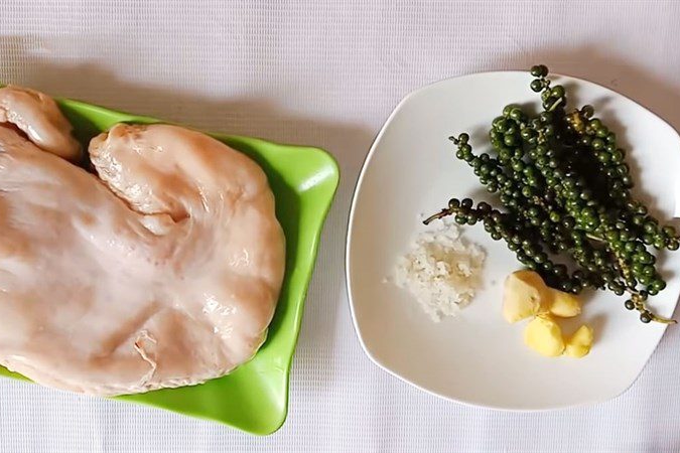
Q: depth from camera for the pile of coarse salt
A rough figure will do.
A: Roughly 686 mm.
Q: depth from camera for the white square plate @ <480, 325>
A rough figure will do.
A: Roughly 703 mm.
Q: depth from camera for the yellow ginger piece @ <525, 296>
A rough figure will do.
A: Roughly 674 mm.
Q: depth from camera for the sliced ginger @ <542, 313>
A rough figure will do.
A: Roughly 681 mm.
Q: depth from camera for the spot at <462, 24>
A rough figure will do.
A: Roughly 697 mm.
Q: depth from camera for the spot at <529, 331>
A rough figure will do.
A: Roughly 694 mm.
